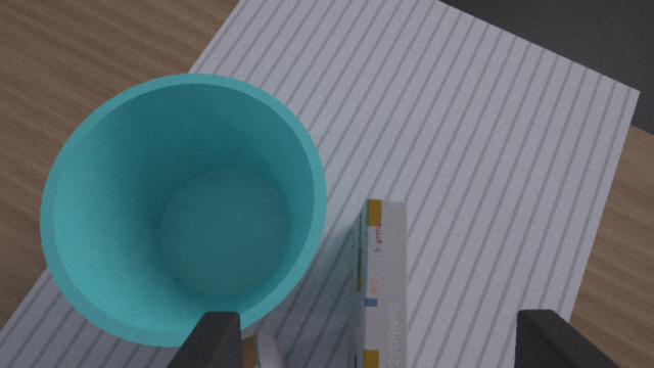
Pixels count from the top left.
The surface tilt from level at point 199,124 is 80°.
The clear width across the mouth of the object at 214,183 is 9 centimetres.
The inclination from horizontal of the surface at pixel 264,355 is 67°.
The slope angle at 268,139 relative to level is 80°.
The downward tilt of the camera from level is 73°.
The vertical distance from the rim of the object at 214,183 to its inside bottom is 7 centimetres.
